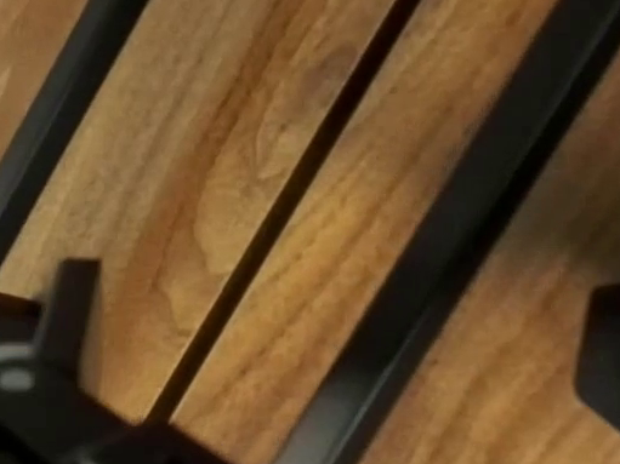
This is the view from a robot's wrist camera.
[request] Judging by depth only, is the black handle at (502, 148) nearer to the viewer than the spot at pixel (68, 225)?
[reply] Yes.
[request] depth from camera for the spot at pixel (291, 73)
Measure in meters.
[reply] 0.217 meters.
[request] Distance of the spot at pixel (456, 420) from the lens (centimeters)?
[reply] 17.9 centimeters.
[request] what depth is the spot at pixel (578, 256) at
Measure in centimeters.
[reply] 17.4 centimeters.
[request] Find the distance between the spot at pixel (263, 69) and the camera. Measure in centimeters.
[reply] 22.1 centimeters.
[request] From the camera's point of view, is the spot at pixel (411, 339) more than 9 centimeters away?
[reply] Yes.
